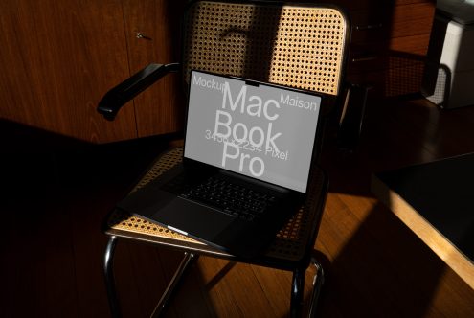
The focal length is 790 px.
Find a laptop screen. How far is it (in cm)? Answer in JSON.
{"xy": [252, 128], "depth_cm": 188.4}
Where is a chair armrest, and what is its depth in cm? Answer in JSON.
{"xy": [132, 88], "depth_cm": 191.1}
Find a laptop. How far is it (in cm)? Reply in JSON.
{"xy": [235, 164], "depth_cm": 192.8}
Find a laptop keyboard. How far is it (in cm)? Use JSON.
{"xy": [230, 197], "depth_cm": 185.4}
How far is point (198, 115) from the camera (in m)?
1.955
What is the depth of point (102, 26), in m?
2.643
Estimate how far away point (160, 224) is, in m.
1.792
